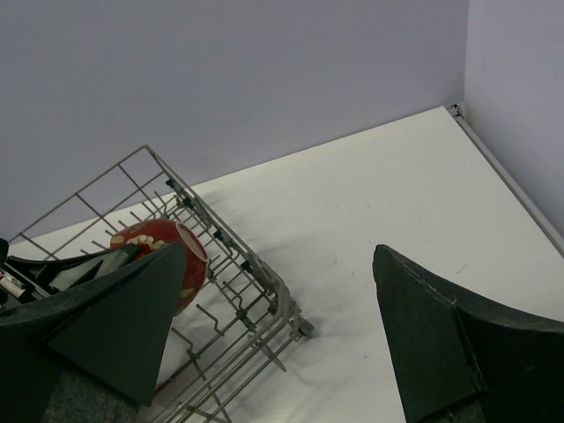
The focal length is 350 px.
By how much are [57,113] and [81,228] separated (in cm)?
29.3

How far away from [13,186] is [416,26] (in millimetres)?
857

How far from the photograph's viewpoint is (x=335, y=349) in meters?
0.456

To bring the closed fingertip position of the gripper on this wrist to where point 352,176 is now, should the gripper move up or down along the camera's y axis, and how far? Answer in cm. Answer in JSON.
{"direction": "up", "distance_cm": 8.0}

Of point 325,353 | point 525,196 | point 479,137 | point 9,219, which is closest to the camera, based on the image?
point 325,353

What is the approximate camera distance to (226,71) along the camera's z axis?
1.997 ft

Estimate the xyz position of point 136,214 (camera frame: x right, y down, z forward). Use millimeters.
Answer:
(-343, 11, 772)

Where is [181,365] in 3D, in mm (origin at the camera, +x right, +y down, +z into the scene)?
(-150, 217, 480)

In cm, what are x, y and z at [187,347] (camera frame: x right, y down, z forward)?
(-13.3, 17.9, 44.7)

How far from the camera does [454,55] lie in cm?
63.7

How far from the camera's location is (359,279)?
51.0 cm

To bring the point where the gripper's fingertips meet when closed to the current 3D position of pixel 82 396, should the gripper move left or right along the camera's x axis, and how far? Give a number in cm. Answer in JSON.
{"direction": "left", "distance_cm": 4.2}

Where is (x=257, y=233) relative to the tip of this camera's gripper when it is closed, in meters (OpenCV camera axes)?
(-0.052, 0.026, 0.481)

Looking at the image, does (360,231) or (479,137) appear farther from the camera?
(479,137)

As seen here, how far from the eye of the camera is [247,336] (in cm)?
49.0

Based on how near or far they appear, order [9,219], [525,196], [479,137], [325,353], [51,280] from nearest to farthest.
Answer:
[51,280]
[325,353]
[525,196]
[479,137]
[9,219]

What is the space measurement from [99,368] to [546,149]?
58.5cm

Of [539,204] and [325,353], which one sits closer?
[325,353]

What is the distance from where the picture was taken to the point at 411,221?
0.549 m

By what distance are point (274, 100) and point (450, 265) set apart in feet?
1.380

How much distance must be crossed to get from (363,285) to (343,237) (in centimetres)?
9.4

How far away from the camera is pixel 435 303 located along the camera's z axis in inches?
3.33

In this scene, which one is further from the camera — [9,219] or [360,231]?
[9,219]

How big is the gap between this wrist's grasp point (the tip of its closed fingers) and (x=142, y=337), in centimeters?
6.2

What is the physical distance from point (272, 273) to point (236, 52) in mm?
405

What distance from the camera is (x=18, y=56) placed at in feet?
1.813

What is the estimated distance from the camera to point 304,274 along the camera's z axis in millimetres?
545
